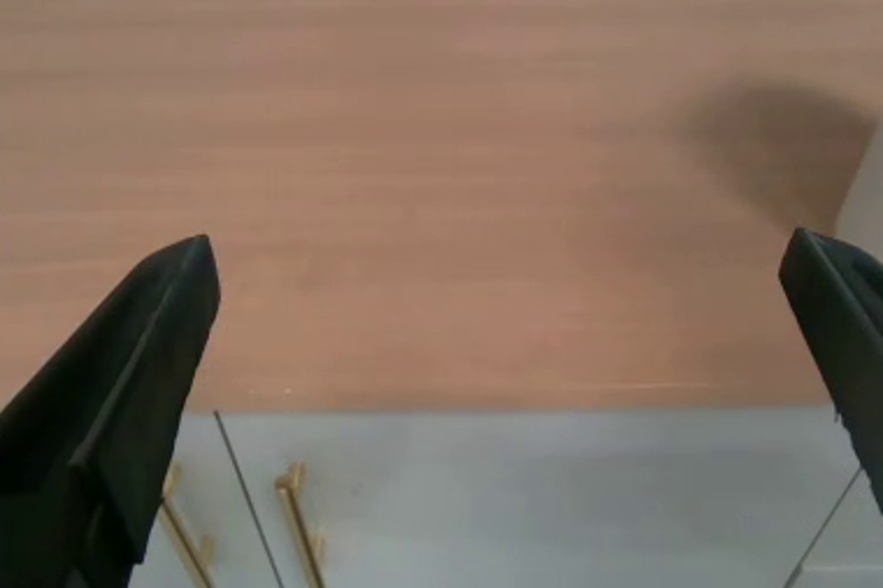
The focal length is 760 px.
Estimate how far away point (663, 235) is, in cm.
50.7
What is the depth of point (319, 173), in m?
0.565
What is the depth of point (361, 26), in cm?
75.8
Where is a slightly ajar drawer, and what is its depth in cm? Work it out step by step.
Pixel: (568, 547)
Edge pixels: (271, 547), (808, 542)
Apparent size = sqrt((808 - 271)^2 + (547 - 542)^2) = 537 px
Real size: about 40.6 cm
Distance from the camera = focal length * real size / apparent size = 760 * 40.6 / 537 = 57.5 cm
